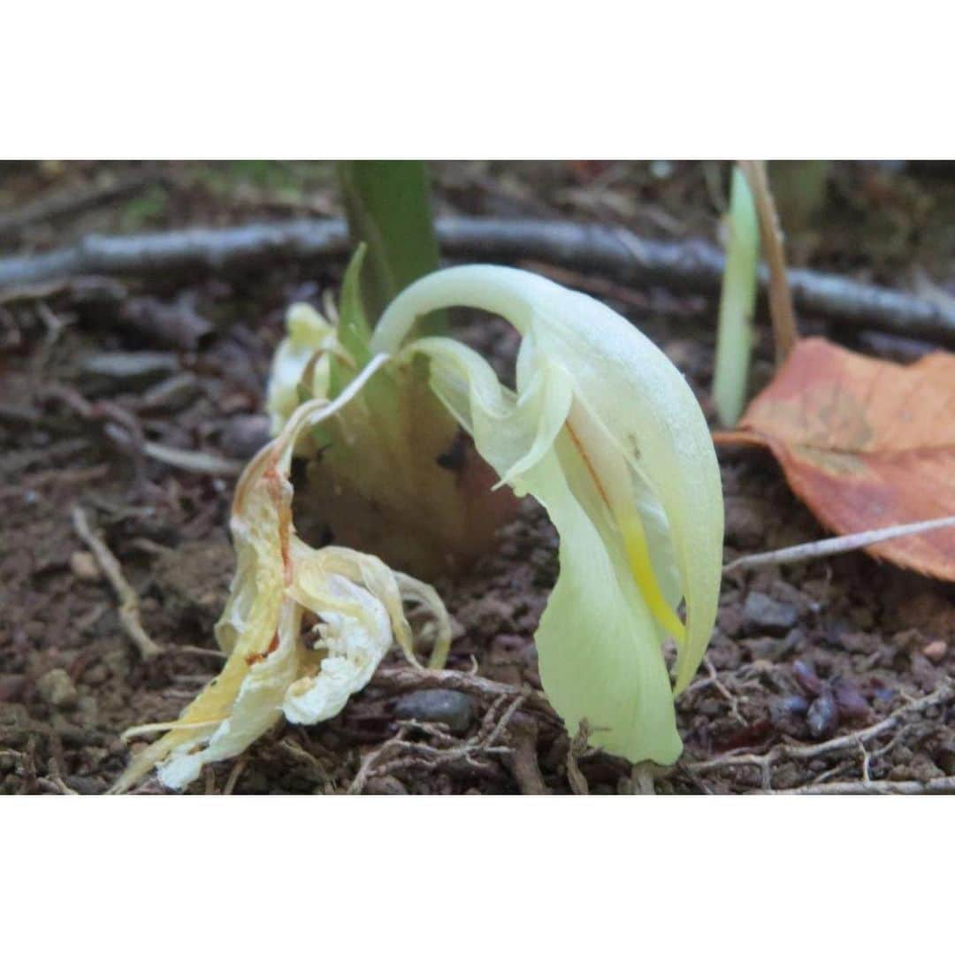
A string stretched from the small pebble @ <438, 707> to the drooping petal @ <612, 406> would measure 36 mm.
Depth comparison of the bare twig @ <774, 259> and the drooping petal @ <612, 406>: the farther is the bare twig.
Of the pair the exposed root @ <118, 586> and the small pebble @ <438, 707>, the one farther out is the exposed root.
The real-world width of the drooping petal @ <612, 406> is close to 19 mm.
